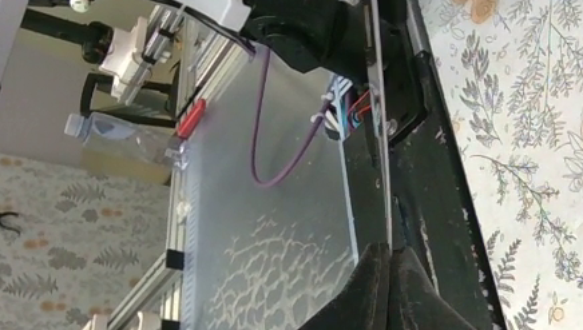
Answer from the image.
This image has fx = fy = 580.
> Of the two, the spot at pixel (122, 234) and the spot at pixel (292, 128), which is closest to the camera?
The spot at pixel (292, 128)
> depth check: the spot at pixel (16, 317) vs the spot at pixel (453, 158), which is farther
The spot at pixel (16, 317)
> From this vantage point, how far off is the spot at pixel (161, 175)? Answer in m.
2.57 meters
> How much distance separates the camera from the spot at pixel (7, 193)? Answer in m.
2.28 meters
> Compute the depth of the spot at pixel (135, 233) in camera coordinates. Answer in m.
2.36 meters
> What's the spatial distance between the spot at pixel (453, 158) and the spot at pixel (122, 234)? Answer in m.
2.07 meters
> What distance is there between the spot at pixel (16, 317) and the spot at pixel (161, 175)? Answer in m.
0.78 meters
